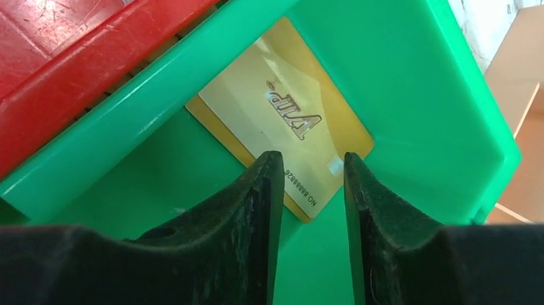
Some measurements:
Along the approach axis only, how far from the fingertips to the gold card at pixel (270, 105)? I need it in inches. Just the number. 1.3
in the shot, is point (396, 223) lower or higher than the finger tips lower
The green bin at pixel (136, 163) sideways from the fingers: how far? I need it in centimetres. 6.8 left
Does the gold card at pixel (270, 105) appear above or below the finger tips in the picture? above
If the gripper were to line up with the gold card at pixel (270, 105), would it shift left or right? left
